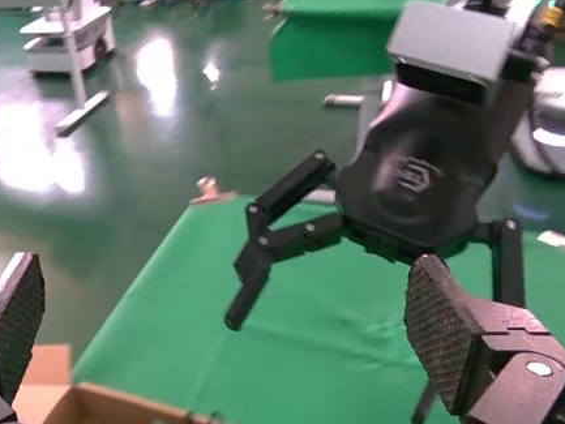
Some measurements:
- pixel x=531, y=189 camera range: 246.1 centimetres
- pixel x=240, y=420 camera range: 58.6 centimetres
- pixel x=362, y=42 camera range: 187.7 centimetres
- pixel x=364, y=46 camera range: 188.3 centimetres
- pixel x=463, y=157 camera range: 31.2 centimetres
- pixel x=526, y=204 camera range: 237.8 centimetres
